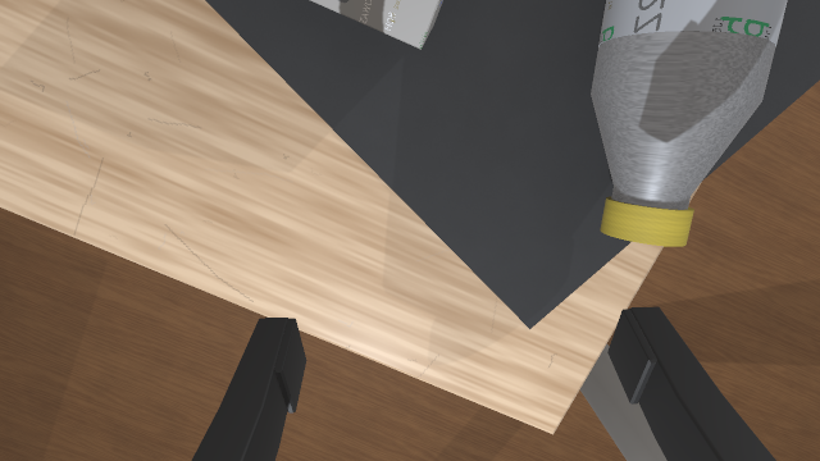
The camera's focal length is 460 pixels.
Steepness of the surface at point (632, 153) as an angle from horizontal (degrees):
58
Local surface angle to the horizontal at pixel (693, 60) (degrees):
20
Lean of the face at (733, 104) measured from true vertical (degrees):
63
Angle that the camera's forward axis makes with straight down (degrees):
12
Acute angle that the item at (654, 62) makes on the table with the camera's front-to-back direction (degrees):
6
